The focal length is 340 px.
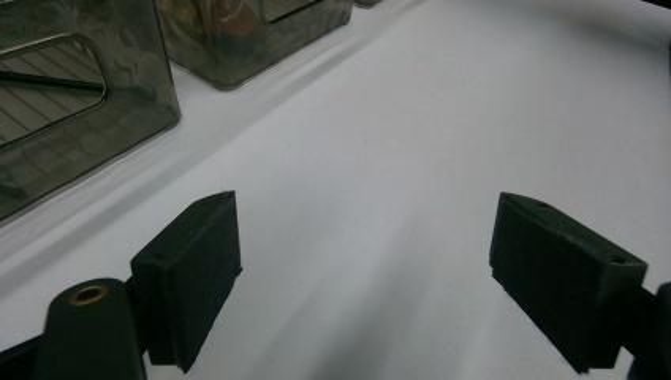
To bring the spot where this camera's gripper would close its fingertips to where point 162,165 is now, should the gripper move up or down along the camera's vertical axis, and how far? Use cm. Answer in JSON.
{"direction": "up", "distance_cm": 2.0}

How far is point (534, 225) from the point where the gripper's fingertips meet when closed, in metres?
0.050

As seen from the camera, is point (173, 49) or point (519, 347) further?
point (173, 49)

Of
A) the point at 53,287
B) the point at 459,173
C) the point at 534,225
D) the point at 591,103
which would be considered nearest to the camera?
the point at 534,225

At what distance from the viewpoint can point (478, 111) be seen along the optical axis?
0.240 m

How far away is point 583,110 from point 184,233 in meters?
0.297

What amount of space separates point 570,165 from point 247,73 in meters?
0.213

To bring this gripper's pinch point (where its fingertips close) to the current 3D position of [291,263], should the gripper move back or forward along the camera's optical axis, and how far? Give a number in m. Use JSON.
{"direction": "forward", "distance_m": 0.035}

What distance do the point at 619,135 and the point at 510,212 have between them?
0.229 m

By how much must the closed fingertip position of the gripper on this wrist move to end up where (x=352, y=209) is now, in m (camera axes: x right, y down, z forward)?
(-0.001, 0.002, 0.058)

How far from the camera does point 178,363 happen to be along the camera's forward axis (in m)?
0.068

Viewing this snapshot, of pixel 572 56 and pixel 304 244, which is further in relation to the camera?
pixel 572 56

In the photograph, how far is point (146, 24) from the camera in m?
0.151

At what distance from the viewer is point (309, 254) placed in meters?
0.153

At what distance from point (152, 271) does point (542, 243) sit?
3.16 inches

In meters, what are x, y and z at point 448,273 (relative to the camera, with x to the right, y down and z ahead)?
(0.051, 0.037, 0.155)

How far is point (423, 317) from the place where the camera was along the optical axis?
0.141m

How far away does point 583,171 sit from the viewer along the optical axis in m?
0.213

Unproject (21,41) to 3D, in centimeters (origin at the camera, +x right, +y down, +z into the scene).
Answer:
(-10.8, -5.1, 11.7)

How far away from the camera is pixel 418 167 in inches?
7.75

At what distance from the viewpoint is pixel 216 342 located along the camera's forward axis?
0.125m

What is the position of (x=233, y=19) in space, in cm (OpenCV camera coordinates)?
(-5.7, -9.4, 18.9)

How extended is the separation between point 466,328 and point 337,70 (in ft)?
0.620

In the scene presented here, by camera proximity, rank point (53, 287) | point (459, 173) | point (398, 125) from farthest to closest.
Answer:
point (398, 125) → point (459, 173) → point (53, 287)

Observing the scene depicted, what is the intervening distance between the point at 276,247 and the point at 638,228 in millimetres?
196

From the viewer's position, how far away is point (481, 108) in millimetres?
243
